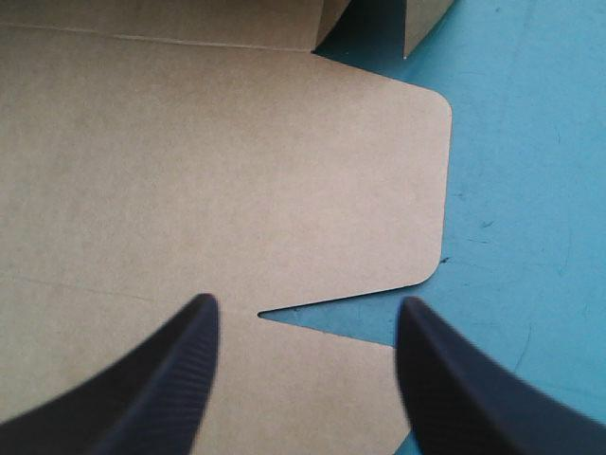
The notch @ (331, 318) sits 26.0 cm from the camera.
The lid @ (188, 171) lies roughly 19.8 cm from the fingertips.
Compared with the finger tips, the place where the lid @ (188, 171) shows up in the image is higher.
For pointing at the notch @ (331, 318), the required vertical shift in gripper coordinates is down.
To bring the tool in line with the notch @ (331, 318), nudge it right.
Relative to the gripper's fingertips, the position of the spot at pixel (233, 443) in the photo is lower.
